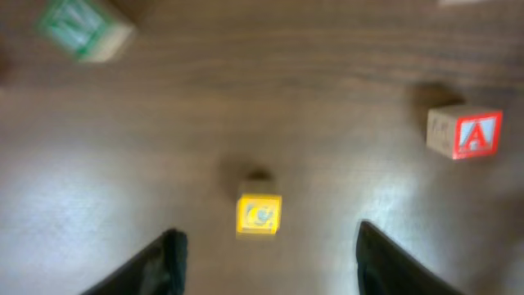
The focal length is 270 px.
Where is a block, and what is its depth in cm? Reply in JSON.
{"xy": [463, 125], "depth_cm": 16.5}
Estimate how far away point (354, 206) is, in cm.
21.0
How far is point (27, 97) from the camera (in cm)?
17.9
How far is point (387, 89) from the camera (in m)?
0.181
